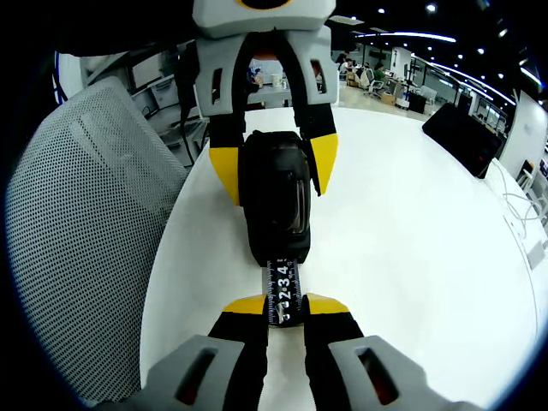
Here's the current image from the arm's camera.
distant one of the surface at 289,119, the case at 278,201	surface at 289,119
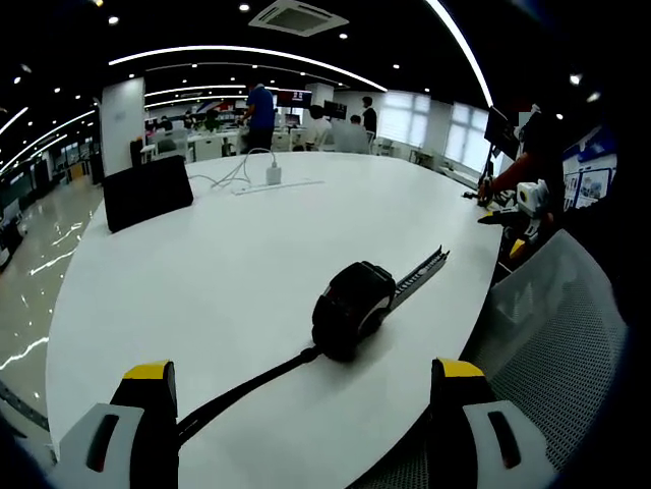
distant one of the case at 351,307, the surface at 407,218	surface at 407,218
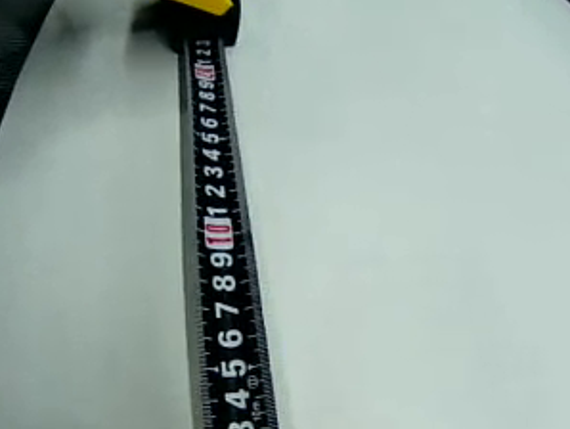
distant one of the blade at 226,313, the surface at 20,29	surface at 20,29
